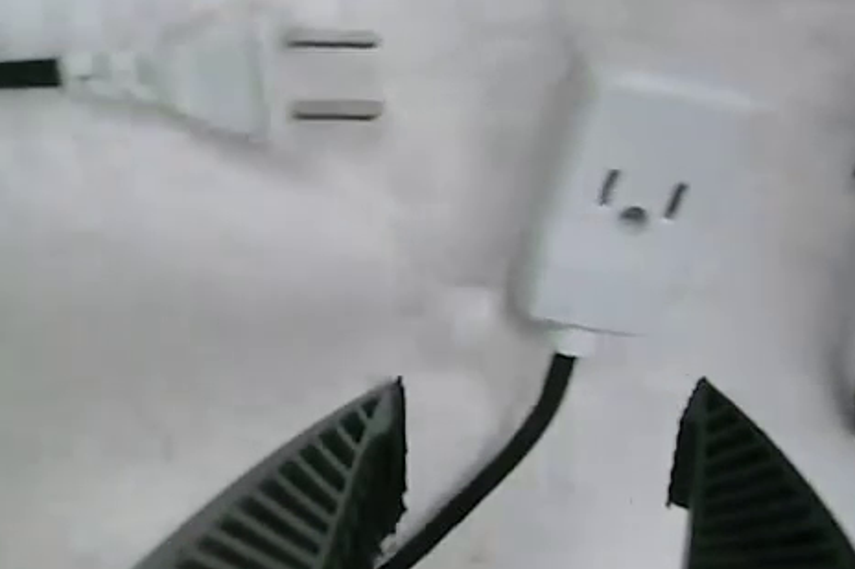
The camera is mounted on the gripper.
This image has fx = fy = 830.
(1) Do you know how wide the white outlet block is?
Solution: 3.2 centimeters
